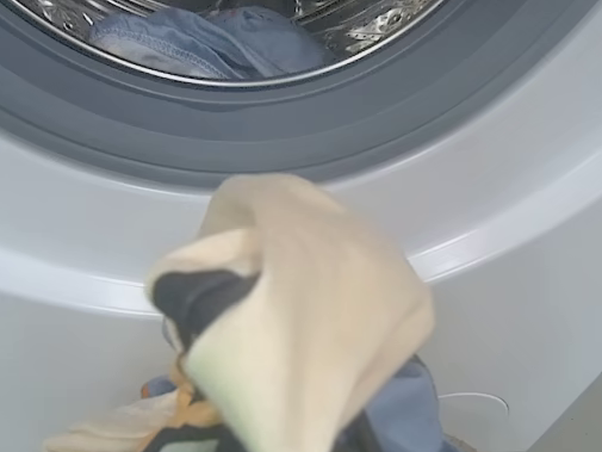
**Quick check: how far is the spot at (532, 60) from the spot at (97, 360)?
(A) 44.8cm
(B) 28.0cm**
B

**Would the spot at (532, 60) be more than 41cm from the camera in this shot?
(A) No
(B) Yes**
A

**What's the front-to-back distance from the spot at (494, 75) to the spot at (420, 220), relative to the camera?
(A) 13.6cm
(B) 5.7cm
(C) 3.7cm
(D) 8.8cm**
B

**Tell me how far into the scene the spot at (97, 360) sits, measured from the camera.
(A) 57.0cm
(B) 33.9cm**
B

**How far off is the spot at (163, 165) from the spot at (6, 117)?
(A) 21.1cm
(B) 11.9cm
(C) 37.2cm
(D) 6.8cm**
D

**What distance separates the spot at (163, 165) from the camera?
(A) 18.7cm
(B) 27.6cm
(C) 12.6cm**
B

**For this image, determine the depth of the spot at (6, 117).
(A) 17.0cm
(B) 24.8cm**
B

